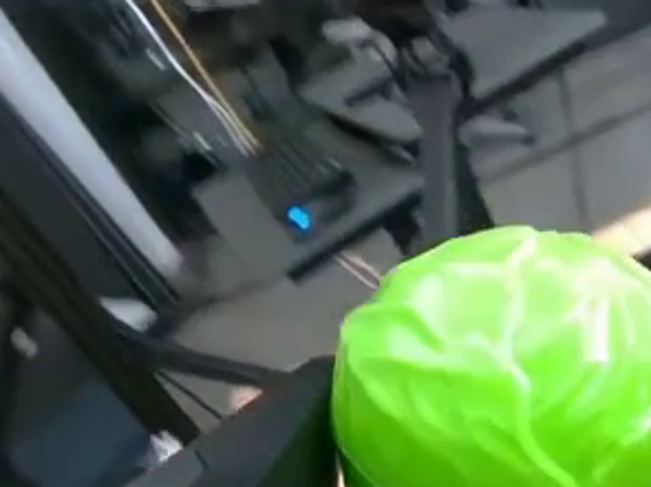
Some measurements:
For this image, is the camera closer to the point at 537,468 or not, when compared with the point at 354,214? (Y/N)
Y
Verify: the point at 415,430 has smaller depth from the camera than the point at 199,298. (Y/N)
Y
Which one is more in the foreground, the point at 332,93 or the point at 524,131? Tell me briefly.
Should be the point at 332,93.
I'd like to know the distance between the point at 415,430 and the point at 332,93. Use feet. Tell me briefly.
My estimate is 5.2 ft.
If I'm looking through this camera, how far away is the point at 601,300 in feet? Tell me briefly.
It's roughly 0.3 ft from the lens.
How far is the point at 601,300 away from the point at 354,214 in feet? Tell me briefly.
3.8 ft
